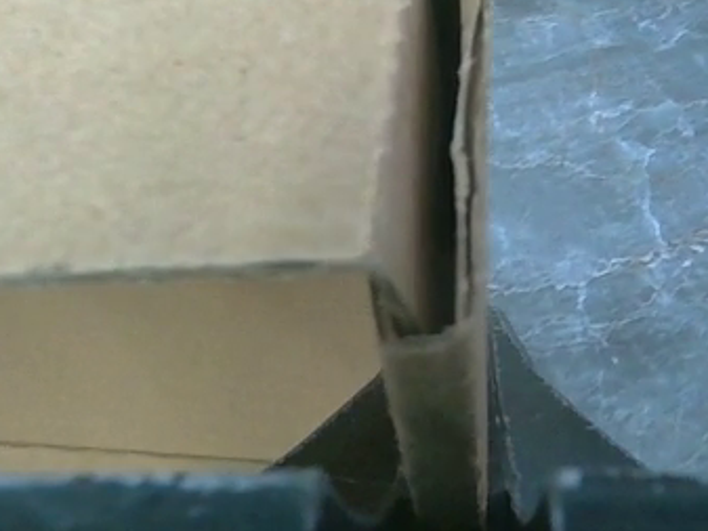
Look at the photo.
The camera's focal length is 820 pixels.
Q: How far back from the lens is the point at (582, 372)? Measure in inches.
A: Approximately 10.1 in.
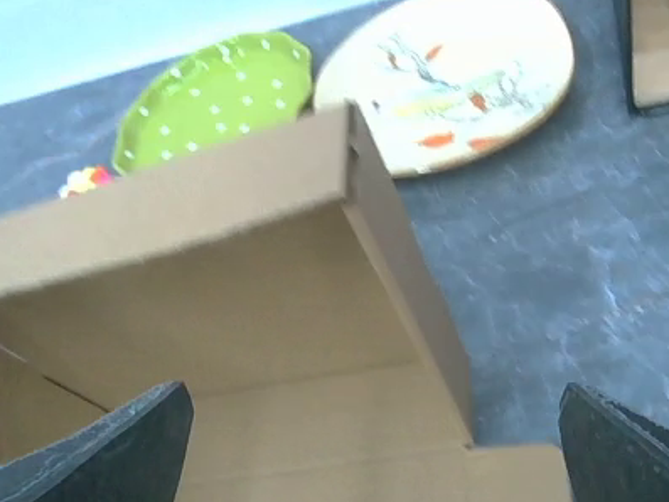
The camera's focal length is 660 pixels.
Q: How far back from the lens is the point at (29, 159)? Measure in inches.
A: Approximately 27.8 in.
